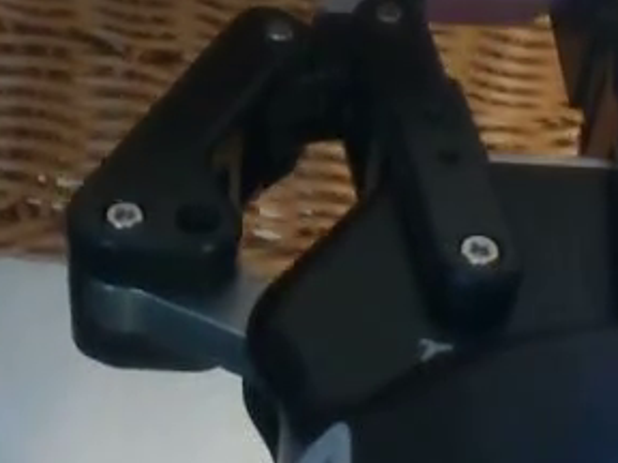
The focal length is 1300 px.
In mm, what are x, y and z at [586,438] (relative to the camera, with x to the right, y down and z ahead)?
(23, 17, 111)

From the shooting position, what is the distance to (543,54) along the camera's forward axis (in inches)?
13.03

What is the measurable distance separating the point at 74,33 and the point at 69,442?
0.18 m

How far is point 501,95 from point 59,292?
15.1 cm

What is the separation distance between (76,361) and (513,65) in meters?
0.18

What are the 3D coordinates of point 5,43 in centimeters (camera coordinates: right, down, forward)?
(-7.4, -4.6, 31.8)

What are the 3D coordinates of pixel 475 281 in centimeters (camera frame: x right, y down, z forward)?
(1.7, 0.5, 13.4)

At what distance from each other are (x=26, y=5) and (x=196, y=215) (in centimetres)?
17.3

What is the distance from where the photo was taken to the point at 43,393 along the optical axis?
17.06 inches

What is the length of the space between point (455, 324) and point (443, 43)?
20.3cm

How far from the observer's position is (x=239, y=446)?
1.492 feet

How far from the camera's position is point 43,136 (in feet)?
1.03

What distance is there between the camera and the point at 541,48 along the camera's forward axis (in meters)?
0.33

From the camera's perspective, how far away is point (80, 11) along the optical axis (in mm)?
315

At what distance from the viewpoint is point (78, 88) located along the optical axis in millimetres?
318

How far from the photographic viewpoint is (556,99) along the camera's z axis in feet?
1.13

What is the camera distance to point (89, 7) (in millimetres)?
314
